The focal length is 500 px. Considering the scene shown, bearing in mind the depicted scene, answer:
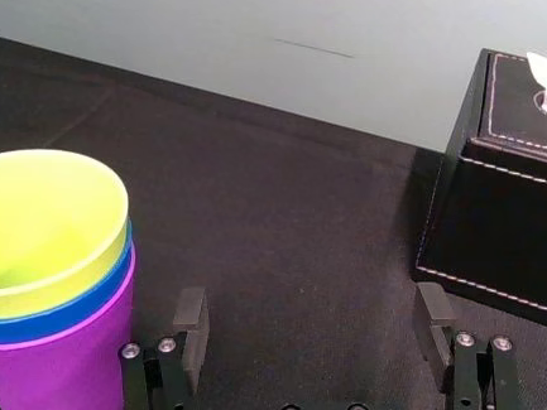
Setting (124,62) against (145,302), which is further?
(124,62)

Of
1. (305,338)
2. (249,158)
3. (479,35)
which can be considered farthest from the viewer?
(479,35)

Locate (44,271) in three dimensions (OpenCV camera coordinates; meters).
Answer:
(-0.087, 0.026, 0.191)

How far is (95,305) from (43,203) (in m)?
0.05

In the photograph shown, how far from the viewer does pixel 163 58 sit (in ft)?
2.44

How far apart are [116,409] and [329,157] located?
0.23 meters

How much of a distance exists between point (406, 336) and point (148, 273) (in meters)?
0.14

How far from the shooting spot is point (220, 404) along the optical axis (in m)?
0.21

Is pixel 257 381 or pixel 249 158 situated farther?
pixel 249 158

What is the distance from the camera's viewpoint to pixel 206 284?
265mm

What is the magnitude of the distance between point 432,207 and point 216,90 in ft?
1.70

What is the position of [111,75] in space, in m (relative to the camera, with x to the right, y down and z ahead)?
(-0.142, -0.114, 0.435)

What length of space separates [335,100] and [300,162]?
34.4 cm

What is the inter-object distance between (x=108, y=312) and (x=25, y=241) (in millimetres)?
54

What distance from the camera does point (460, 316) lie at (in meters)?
0.26

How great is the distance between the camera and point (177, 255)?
0.917 feet

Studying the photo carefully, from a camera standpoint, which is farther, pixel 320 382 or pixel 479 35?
pixel 479 35

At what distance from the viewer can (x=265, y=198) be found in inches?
12.81

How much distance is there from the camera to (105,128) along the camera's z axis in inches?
14.65

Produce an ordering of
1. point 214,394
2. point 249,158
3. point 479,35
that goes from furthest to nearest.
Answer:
1. point 479,35
2. point 249,158
3. point 214,394

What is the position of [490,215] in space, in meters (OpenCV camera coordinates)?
(0.104, 0.005, 0.236)

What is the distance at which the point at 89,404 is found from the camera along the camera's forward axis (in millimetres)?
175

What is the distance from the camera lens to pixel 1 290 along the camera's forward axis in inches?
4.83
